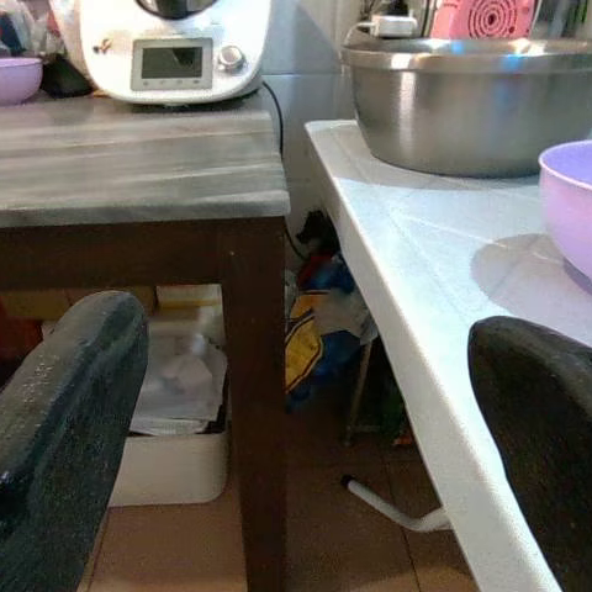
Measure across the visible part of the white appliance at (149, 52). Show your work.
Physical size ≈ 26.9 cm
Opposite edges: (84, 52), (263, 52)
Apparent size = 263 - 84 = 179 px
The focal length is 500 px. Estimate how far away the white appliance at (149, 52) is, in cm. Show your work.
Distance from the camera = focal length · physical size / apparent size = 500 · 26.9 / 179 = 75.1 cm
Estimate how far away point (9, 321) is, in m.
1.047
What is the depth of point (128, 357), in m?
0.088
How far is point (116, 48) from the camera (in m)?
0.744
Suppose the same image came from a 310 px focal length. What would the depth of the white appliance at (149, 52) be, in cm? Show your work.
Distance from the camera = focal length · physical size / apparent size = 310 · 26.9 / 179 = 46.6 cm
